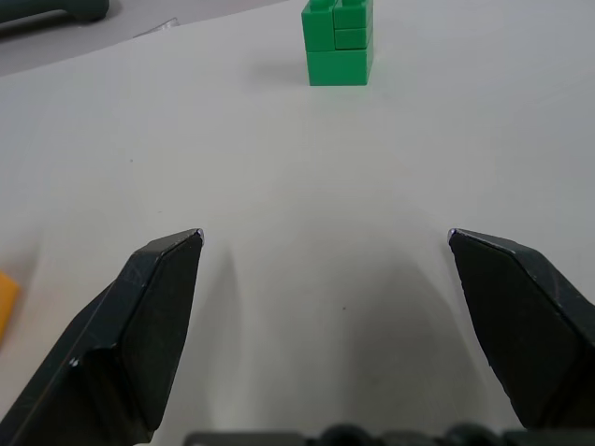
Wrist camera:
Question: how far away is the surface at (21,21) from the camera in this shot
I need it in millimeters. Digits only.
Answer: 346

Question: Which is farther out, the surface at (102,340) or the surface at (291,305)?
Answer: surface at (291,305)

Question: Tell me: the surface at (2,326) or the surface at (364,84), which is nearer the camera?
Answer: surface at (2,326)

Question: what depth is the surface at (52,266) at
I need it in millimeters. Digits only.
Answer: 146

